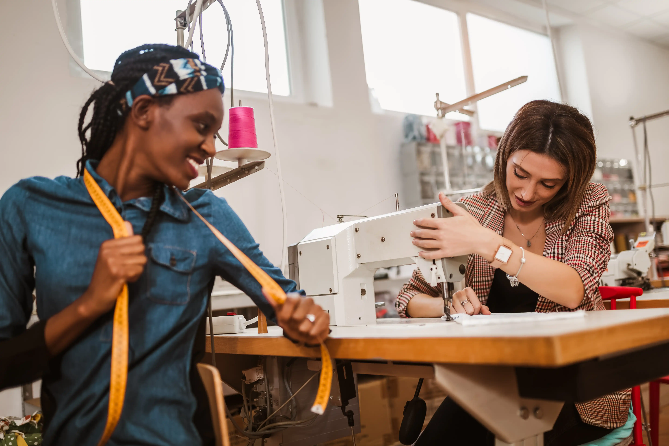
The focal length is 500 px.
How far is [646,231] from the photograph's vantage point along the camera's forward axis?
3.76 meters

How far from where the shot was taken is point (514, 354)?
0.70m

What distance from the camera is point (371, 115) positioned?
4.10m

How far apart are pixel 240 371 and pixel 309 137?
2.39 meters

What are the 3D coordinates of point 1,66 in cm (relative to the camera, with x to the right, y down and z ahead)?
(-171, -80, 257)

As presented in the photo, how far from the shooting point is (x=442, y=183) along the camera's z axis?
167 inches

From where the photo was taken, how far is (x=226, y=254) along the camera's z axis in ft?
3.32

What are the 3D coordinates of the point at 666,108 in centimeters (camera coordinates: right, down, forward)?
(440, -152, 662)

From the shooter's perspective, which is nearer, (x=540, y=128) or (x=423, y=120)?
(x=540, y=128)

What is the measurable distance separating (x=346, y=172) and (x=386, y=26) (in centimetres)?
148

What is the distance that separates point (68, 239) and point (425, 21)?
4.53 metres

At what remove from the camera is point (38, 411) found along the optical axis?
6.84 feet

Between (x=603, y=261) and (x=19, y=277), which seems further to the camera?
(x=603, y=261)

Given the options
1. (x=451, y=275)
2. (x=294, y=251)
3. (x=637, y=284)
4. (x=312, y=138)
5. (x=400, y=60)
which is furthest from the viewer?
(x=400, y=60)

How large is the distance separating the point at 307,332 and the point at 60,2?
2.72 meters

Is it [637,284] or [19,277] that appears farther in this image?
[637,284]

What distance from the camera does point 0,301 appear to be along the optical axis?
0.85 meters

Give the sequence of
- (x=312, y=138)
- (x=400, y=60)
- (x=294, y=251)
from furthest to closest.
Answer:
(x=400, y=60) > (x=312, y=138) > (x=294, y=251)

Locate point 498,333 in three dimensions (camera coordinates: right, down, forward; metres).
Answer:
(0.25, 0.17, 0.77)

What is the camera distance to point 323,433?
156 cm

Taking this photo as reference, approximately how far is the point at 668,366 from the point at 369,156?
3202mm

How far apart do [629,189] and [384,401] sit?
4081 mm

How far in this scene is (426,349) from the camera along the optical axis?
829 millimetres
